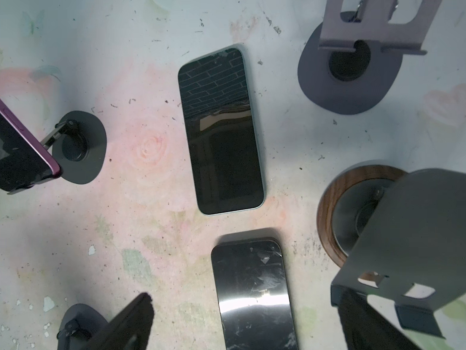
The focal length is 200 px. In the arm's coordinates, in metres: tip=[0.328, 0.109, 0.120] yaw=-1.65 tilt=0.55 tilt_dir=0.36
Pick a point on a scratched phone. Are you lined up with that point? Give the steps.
Scratched phone: at (13, 155)
Where the gripper would land: (267, 246)
Gap right in the image ≈ -0.217 m
Gap up in the image ≈ 0.079 m
Image right, in the arm's axes = (cos(yaw), sin(yaw)) = (cos(-1.65), sin(-1.65)) = (-0.079, -0.997)
Image up, in the arm's axes = (-sin(yaw), cos(yaw)) = (0.997, -0.079)
Move = gap right × image right + gap up × image up = -0.217 × (-0.079, -0.997) + 0.079 × (0.997, -0.079) = (0.096, 0.210) m
Target = tip + move = (0.328, 0.109) + (0.096, 0.210) = (0.424, 0.319) m
Distance to move = √(0.096² + 0.210²) = 0.231 m
Lined up (within 0.02 m)? 0.231 ≥ 0.02, so no
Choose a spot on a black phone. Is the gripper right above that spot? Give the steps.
Black phone: at (213, 86)
Where the gripper would land: (267, 246)
Gap right in the image ≈ -0.052 m
Gap up in the image ≈ 0.146 m
Image right, in the arm's axes = (cos(yaw), sin(yaw)) = (cos(-1.65), sin(-1.65)) = (-0.079, -0.997)
Image up, in the arm's axes = (-sin(yaw), cos(yaw)) = (0.997, -0.079)
Move = gap right × image right + gap up × image up = -0.052 × (-0.079, -0.997) + 0.146 × (0.997, -0.079) = (0.150, 0.040) m
Target = tip + move = (0.328, 0.109) + (0.150, 0.040) = (0.478, 0.149) m
Distance to move = √(0.150² + 0.040²) = 0.155 m
Lined up (within 0.02 m)? 0.155 ≥ 0.02, so no
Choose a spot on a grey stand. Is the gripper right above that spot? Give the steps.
Grey stand: at (443, 233)
Where the gripper would land: (267, 246)
Gap right in the image ≈ 0.098 m
Gap up in the image ≈ 0.028 m
Image right, in the arm's axes = (cos(yaw), sin(yaw)) = (cos(-1.65), sin(-1.65)) = (-0.079, -0.997)
Image up, in the arm's axes = (-sin(yaw), cos(yaw)) = (0.997, -0.079)
Move = gap right × image right + gap up × image up = 0.098 × (-0.079, -0.997) + 0.028 × (0.997, -0.079) = (0.020, -0.100) m
Target = tip + move = (0.328, 0.109) + (0.020, -0.100) = (0.348, 0.009) m
Distance to move = √(0.020² + (-0.100)²) = 0.102 m
Lined up (within 0.02 m)? 0.102 ≥ 0.02, so no
